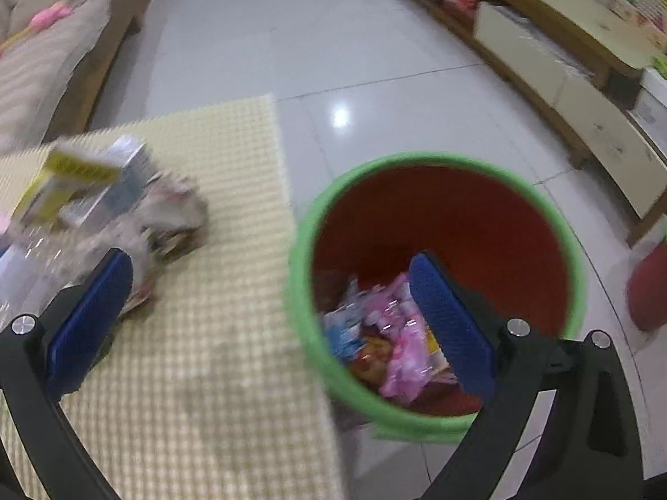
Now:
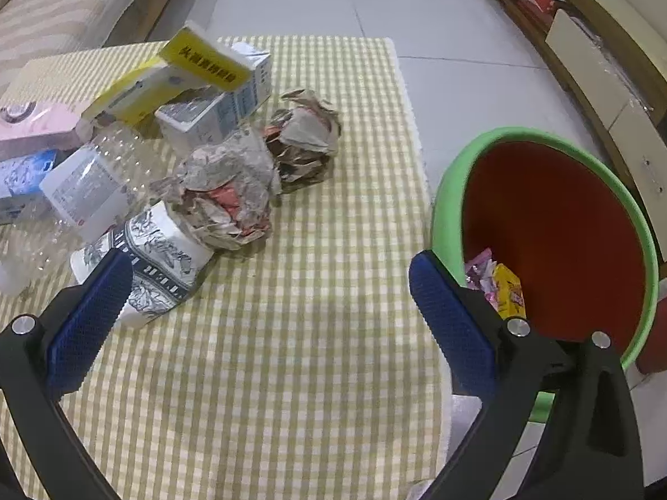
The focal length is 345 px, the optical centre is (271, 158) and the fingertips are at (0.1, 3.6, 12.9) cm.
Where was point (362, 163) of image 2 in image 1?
[236, 225]
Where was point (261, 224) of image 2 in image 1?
[140, 294]
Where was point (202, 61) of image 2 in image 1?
[77, 169]
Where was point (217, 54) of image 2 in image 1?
[87, 161]
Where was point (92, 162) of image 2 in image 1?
[18, 258]
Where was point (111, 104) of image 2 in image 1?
[29, 207]
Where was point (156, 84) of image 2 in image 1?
[53, 189]
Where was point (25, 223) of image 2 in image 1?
out of view
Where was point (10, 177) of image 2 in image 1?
out of view
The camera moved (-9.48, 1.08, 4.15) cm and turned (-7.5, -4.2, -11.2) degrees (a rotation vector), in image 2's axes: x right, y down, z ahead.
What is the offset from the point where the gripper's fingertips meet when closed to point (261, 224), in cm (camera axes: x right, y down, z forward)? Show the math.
Same point in image 1: (140, 294)
Lens distortion: too large to triangulate
Depth by eye ~ 22.3 cm
Right of the camera = (x - centre x) * depth / focal length = (261 - 271) * 22.3 / 345 = -0.6 cm
Down from the camera = (y - centre y) * depth / focal length = (224 - 158) * 22.3 / 345 = 4.3 cm
Offset = (right, down, depth) - fingertips = (-0.6, 4.3, 22.3) - (0.1, 3.6, 12.9) = (-0.7, 0.7, 9.4) cm
Is that point where the fingertips would close? no
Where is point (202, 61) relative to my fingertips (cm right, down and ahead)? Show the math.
Same point in image 1: (77, 169)
Lens distortion: too large to triangulate
Depth by eye ~ 23.2 cm
Right of the camera ~ -4.8 cm
Down from the camera ~ -6.7 cm
Offset = (right, down, depth) - fingertips = (-4.8, -6.7, 23.2) - (0.1, 3.6, 12.9) = (-4.9, -10.3, 10.3) cm
Is that point where the fingertips would close? no
